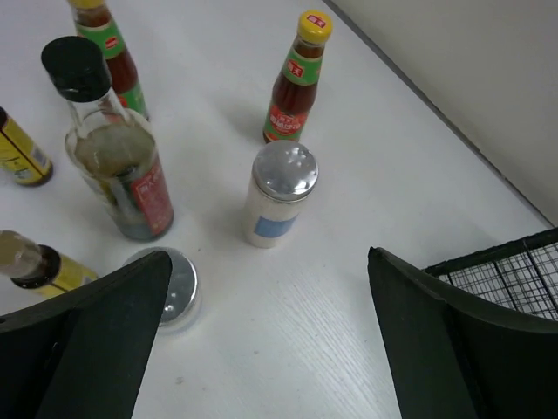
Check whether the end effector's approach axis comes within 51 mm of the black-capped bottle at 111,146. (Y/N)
N
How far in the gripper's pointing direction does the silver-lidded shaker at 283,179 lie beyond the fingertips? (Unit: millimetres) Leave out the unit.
130
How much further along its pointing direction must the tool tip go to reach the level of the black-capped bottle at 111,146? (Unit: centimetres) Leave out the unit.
11.0
